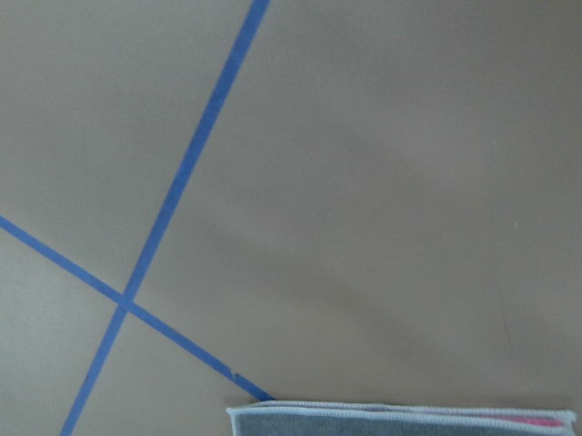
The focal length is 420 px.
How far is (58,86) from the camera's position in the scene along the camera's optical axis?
0.306 metres

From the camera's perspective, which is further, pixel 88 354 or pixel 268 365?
pixel 88 354

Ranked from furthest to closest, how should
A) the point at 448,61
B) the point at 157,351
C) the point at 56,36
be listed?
the point at 157,351, the point at 56,36, the point at 448,61

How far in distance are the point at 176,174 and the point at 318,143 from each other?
0.344 feet

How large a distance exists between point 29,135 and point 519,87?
0.340 m

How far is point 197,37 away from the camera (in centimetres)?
27.4

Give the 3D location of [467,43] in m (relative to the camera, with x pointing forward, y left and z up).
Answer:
(0.239, -0.101, 0.099)

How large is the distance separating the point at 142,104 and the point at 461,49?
0.209 m

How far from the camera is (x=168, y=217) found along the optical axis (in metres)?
0.310

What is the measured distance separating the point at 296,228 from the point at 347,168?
5.4cm

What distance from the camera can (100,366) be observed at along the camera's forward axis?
36.1 centimetres

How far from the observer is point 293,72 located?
0.266 meters

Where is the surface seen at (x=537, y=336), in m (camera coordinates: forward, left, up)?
(0.269, -0.159, -0.077)

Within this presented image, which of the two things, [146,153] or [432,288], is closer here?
[432,288]

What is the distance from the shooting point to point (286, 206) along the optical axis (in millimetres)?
288

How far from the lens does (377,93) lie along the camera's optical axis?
0.257m

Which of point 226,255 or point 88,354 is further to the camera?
point 88,354

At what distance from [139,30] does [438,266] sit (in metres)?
0.253

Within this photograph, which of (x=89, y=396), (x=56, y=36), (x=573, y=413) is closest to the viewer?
(x=573, y=413)

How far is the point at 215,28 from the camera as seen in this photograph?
0.885 ft

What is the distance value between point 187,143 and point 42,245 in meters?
0.160

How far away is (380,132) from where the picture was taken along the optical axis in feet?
0.861

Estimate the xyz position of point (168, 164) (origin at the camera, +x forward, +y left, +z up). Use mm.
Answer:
(300, 86, 37)
